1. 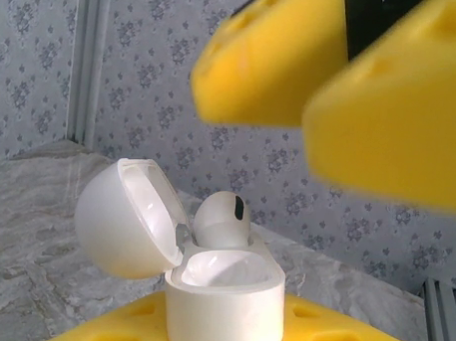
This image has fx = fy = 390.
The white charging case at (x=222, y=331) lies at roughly 6 cm from the camera.
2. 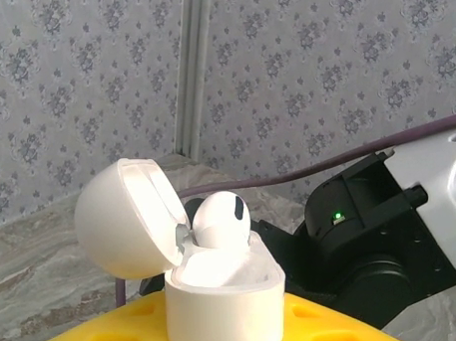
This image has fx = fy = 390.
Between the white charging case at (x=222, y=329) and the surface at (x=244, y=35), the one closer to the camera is the white charging case at (x=222, y=329).
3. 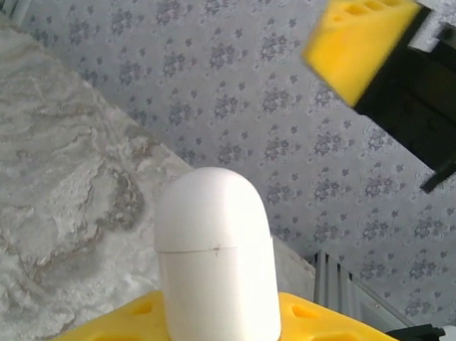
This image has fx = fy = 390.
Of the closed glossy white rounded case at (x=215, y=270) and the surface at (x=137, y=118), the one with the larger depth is the surface at (x=137, y=118).
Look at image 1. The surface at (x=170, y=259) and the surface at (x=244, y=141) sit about 65 cm from each other.
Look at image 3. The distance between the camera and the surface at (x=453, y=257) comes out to 69 cm.
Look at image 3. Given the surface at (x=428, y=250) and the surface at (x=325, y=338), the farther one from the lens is the surface at (x=428, y=250).
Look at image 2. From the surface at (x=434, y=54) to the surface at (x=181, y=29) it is 47 cm.
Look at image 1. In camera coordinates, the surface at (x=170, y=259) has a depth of 7 cm.
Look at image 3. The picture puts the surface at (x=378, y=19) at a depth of 18 cm.
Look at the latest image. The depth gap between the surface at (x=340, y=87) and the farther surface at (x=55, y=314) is 14 cm.
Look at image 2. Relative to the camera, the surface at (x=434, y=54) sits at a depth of 60 cm.
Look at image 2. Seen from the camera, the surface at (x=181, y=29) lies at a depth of 80 cm.
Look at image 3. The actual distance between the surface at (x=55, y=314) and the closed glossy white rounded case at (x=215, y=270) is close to 32 cm.
